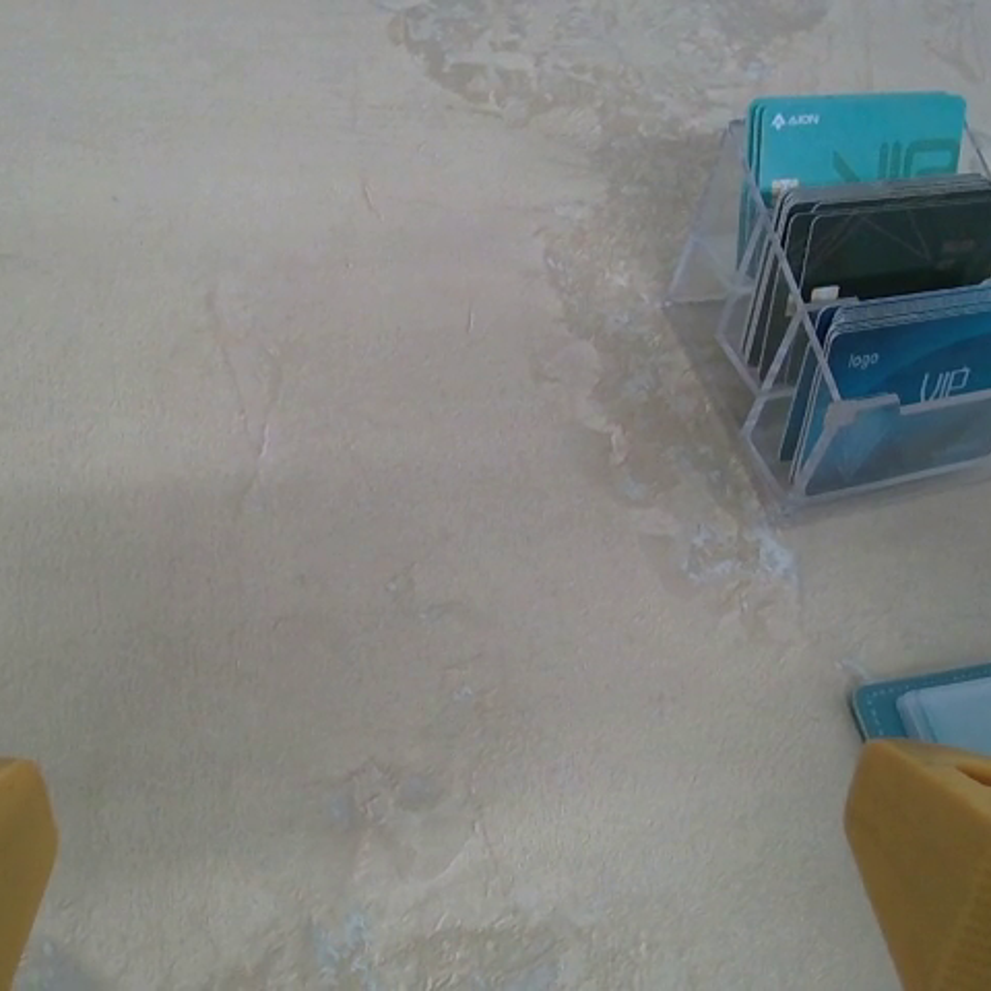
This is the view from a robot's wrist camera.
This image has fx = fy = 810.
Were the teal credit card near (x=851, y=135) moved across to the gripper's other side, would it appear right of the gripper in the image?
Answer: No
Before grasping, the arm should get the holder near (x=985, y=424) into the image centre. Should the camera yaw right or left?
Answer: Right
